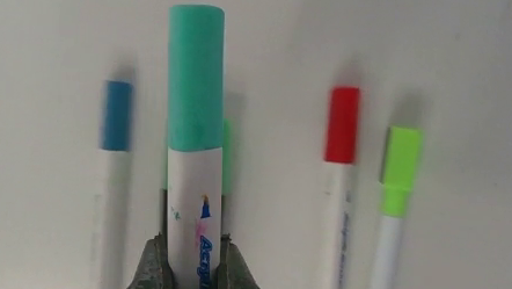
Input: If a line-scan sensor read this frame column by column starting from the left edge, which would it capture first, the pen near [109, 209] or the teal cap near [195, 116]?
Output: the pen
Input: If the image were flipped only top to bottom, which side of the pen near [109, 209] would the teal cap near [195, 116] be on, right or left?
Output: right
